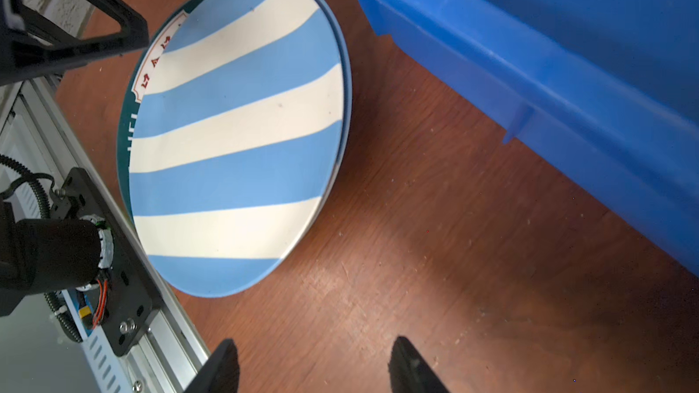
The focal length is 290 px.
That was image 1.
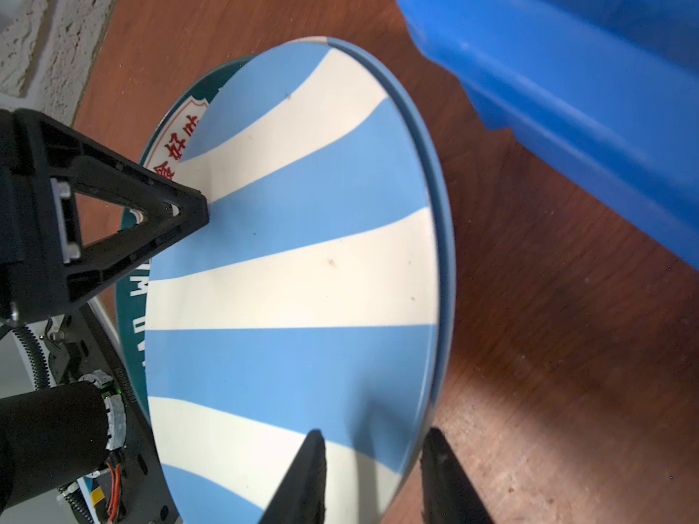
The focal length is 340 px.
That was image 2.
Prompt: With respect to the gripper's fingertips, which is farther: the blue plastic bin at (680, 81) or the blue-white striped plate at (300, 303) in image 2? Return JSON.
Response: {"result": "blue plastic bin"}

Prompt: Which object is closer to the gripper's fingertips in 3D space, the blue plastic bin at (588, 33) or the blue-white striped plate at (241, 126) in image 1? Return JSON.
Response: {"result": "blue-white striped plate"}

